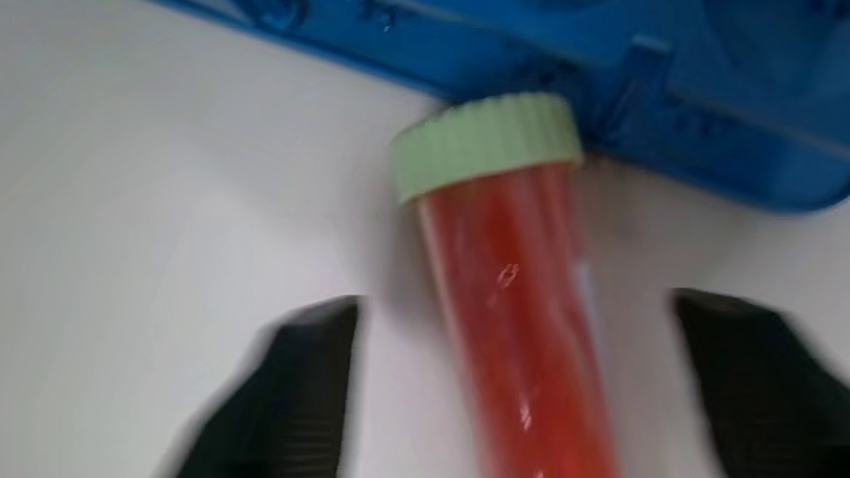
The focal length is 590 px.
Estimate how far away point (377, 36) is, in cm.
11.8
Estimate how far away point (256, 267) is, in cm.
13.1
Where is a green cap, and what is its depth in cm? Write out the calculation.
Location: (499, 133)
Edge pixels: (395, 161), (573, 121)
Apparent span = sqrt((573 - 395)^2 + (161 - 121)^2) = 182 px
True span: about 3.4 cm
Depth = focal length * true span / apparent span = 590 * 3.4 / 182 = 11.0 cm
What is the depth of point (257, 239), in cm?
13.1
